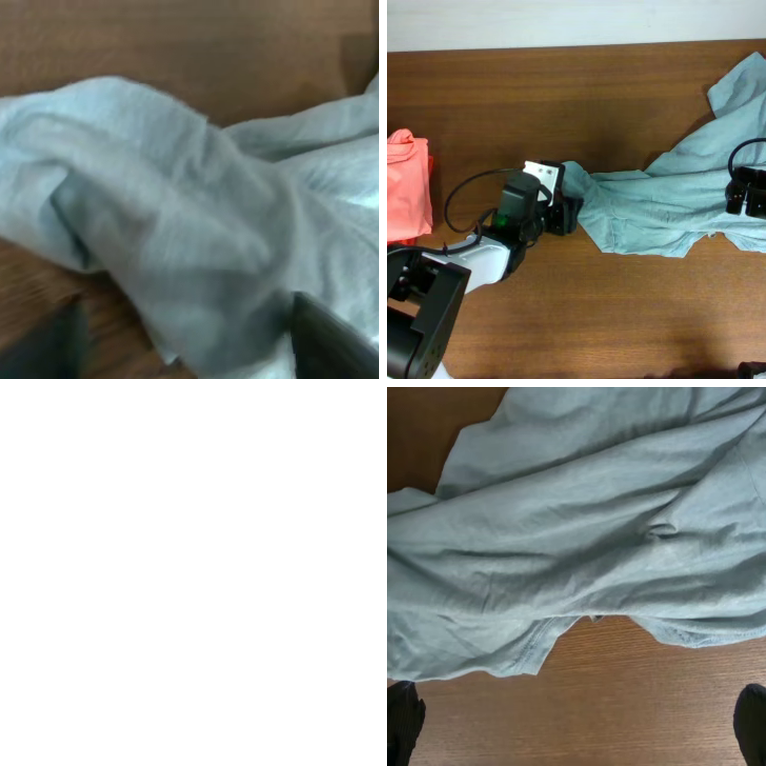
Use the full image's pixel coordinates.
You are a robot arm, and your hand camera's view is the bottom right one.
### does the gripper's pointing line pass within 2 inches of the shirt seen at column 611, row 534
Yes.

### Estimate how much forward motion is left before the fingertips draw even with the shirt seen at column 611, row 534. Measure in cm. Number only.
21.3

